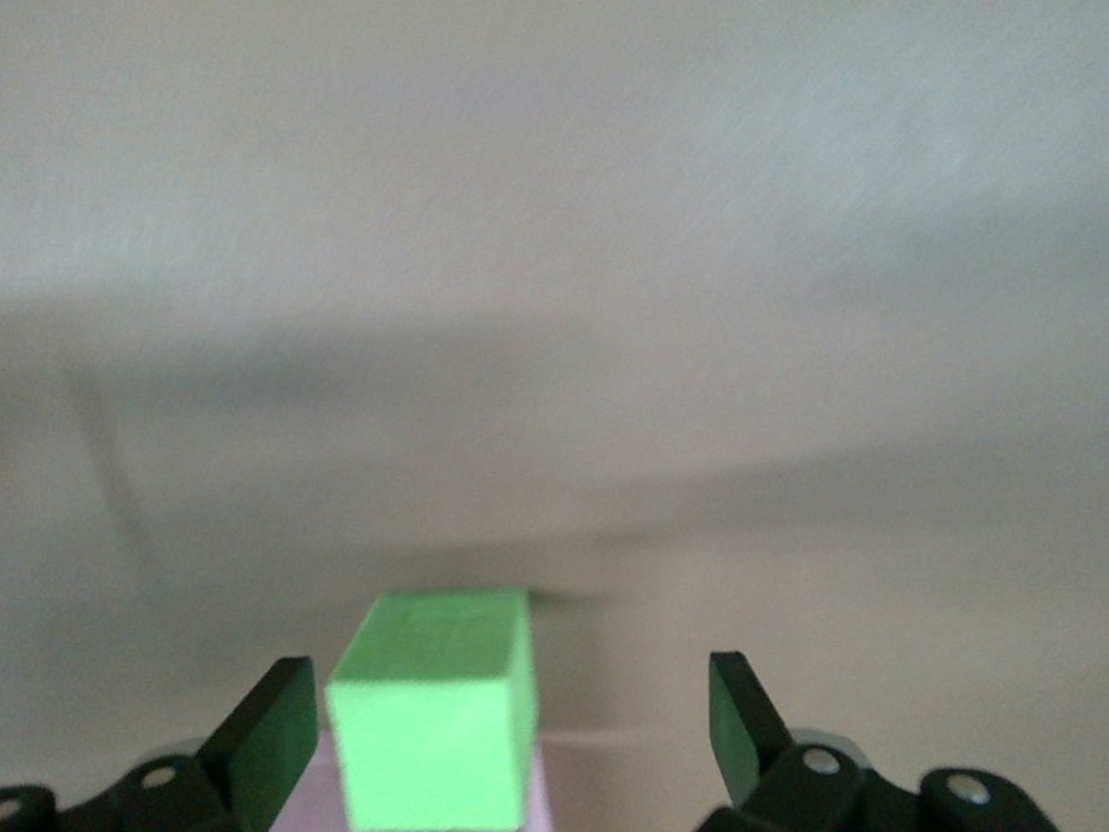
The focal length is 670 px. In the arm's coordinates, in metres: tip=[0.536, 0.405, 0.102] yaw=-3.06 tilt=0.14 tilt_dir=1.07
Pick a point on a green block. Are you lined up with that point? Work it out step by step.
Green block: at (435, 709)
Going straight down, the gripper lands at: (547, 513)
Gap right in the picture ≈ -0.032 m
Gap up in the picture ≈ -0.045 m
Picture right, in the arm's axes = (cos(yaw), sin(yaw)) = (cos(-3.06), sin(-3.06)) = (-0.997, -0.082)
Picture up, in the arm's axes = (-sin(yaw), cos(yaw)) = (0.082, -0.997)
Move = gap right × picture right + gap up × picture up = -0.032 × (-0.997, -0.082) + (-0.045) × (0.082, -0.997) = (0.028, 0.047) m
Goal = tip + move = (0.536, 0.405) + (0.028, 0.047) = (0.564, 0.452) m
Length of the move = √(0.028² + 0.047²) = 0.055 m
Lined up (within 0.02 m)? 0.055 ≥ 0.02, so no
